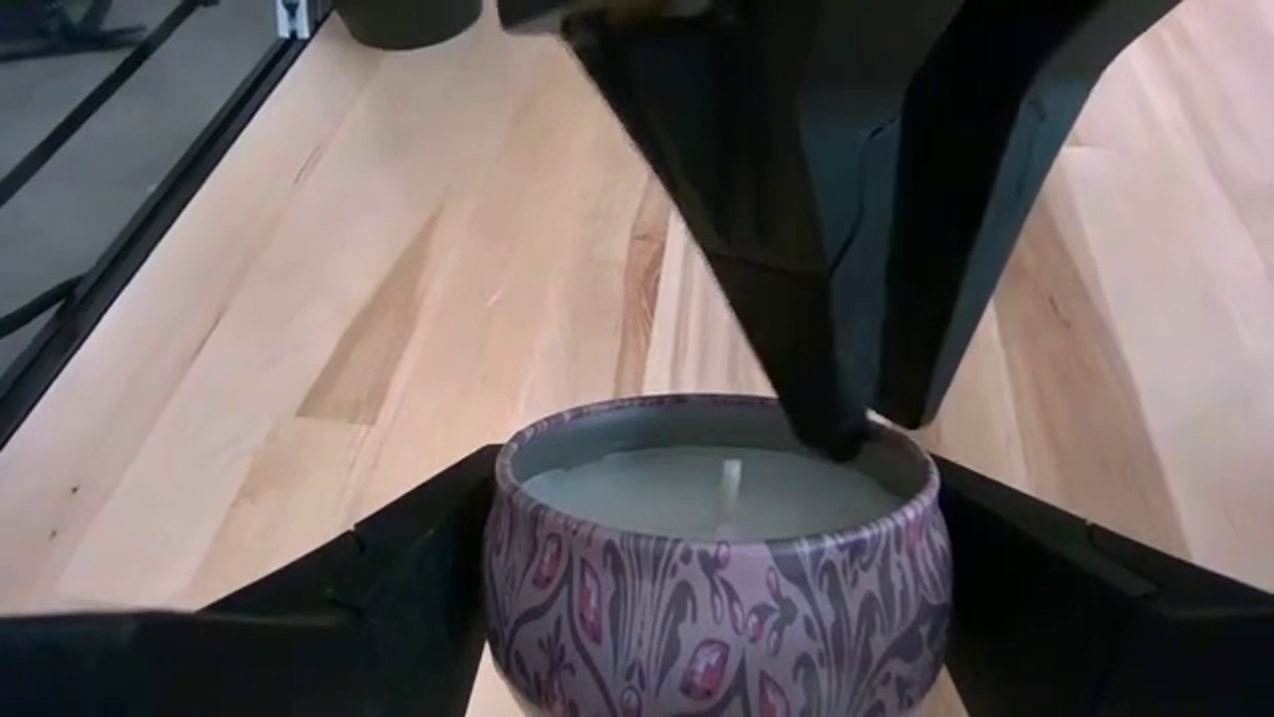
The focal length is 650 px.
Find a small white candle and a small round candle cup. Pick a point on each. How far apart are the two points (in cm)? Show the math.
Small white candle: pixel (683, 490), depth ≈ 9.9 cm
Small round candle cup: pixel (749, 600), depth ≈ 6.4 cm
Difference across the image ≈ 0.6 cm
Depth difference = 9.9 - 6.4 = 3.5 cm
Straight-line distance = sqrt(difference across the image^2 + depth difference^2) = sqrt(0.6^2 + 3.5^2) = 3.6 cm
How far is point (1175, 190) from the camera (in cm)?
27.9
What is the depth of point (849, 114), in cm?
7.0
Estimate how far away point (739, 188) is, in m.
0.083
